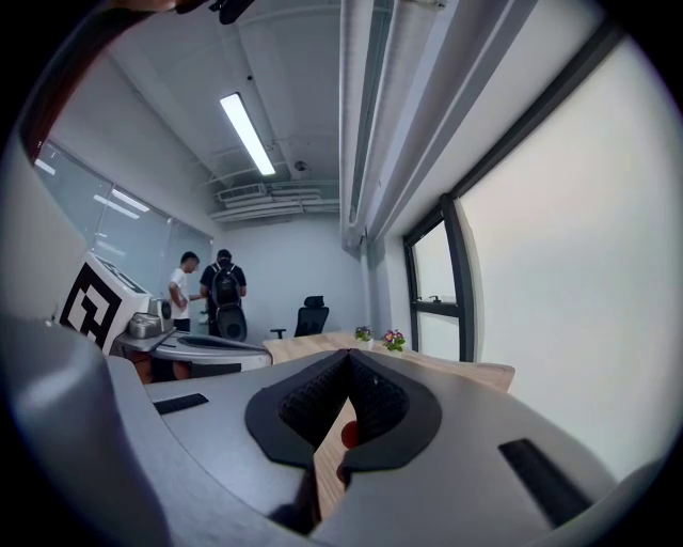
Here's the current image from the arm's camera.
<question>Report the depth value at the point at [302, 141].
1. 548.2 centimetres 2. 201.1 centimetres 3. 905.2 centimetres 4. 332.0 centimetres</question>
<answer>2</answer>
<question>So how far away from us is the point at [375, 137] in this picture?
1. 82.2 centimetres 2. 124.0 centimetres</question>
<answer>1</answer>
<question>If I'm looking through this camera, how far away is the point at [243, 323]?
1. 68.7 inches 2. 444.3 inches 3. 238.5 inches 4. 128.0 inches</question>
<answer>1</answer>
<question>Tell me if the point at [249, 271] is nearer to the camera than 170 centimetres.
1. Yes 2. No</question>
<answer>2</answer>
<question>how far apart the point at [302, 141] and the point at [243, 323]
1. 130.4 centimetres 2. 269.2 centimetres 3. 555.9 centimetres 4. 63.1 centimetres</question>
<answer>2</answer>
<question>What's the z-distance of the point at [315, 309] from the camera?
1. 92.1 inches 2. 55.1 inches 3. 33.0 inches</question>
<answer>1</answer>
